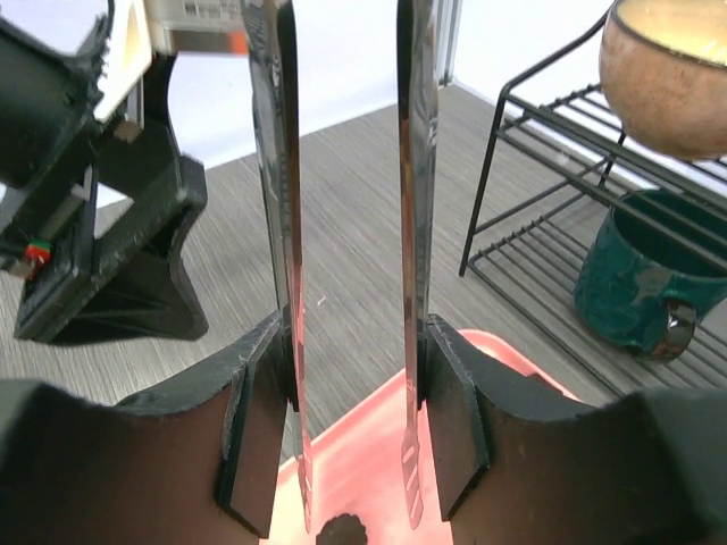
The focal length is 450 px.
The displacement taking the pink tray near (x=357, y=453) to the tan bowl near (x=662, y=67), expressed in the camera's left/right, up/down and forward/back, is 15.3 centimetres right, 21.9 centimetres up and 6.8 centimetres back.
The photo shows the teal mug near (x=648, y=290), relative to the pink tray near (x=357, y=453), on the right.
Along the image's vertical axis, the teal mug near (x=648, y=290) is displaced from the pink tray near (x=357, y=453) in this direction: up.
